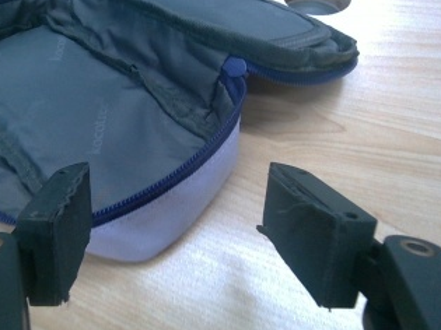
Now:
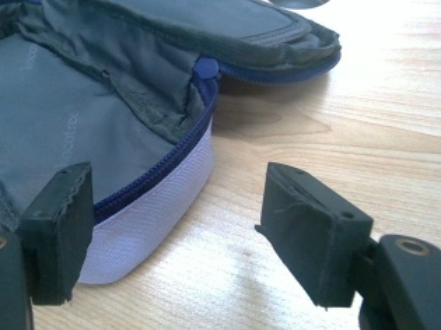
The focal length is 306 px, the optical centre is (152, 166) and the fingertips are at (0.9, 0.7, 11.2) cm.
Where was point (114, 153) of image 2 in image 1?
[143, 142]
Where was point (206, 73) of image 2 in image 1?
[235, 72]
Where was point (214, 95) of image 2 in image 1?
[243, 94]
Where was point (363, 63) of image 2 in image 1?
[377, 69]
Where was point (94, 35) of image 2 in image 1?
[123, 31]
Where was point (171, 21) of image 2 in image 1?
[203, 22]
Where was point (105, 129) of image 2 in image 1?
[134, 120]
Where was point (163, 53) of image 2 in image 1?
[192, 51]
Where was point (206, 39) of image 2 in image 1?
[236, 40]
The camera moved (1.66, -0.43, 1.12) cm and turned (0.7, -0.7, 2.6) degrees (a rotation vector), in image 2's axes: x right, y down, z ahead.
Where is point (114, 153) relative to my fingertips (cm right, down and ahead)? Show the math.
Same point in image 1: (143, 142)
Lens distortion: small
Corrected for the turn = (143, 142) rotated by (-0.7, 0.7, -2.6) degrees = (146, 146)
Disparity in x = 146 - 114 = 32 px
Pixels from centre = 146 - 152 = -6 px
Depth = (focal length · move right - pixels from centre · move ahead) / disparity = (306 · 1.66 - (-6) · 1.12) / 32 = (507.96 - (-6.72)) / 32 = 514.68 / 32 = 16.1 cm
Right of the camera = (x - centre x) · depth / focal length = (114 - 152) · 16.1 / 306 = -2.0 cm
Down from the camera = (y - centre y) · depth / focal length = (153 - 166) · 16.1 / 306 = -0.7 cm
Offset = (right, down, depth) - fingertips = (-2.0, -0.7, 16.1) - (0.9, 0.7, 11.2) = (-2.9, -1.4, 4.9) cm
Would closing now pinch that exact spot? no
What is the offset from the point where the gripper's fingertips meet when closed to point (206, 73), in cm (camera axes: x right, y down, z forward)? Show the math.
Same point in image 1: (235, 72)
Lens distortion: small
Corrected for the turn = (235, 72) rotated by (-0.7, 0.7, -2.6) degrees = (234, 72)
Disparity in x = 234 - 206 = 28 px
Pixels from centre = 234 - 152 = 82 px
Depth = (focal length · move right - pixels from centre · move ahead) / disparity = (306 · 1.66 - 82 · 1.12) / 28 = (507.96 - 91.84) / 28 = 416.12 / 28 = 14.9 cm
Right of the camera = (x - centre x) · depth / focal length = (206 - 152) · 14.9 / 306 = 2.6 cm
Down from the camera = (y - centre y) · depth / focal length = (73 - 166) · 14.9 / 306 = -4.5 cm
Offset = (right, down, depth) - fingertips = (2.6, -4.5, 14.9) - (0.9, 0.7, 11.2) = (1.7, -5.2, 3.7) cm
Would closing now pinch that exact spot? no
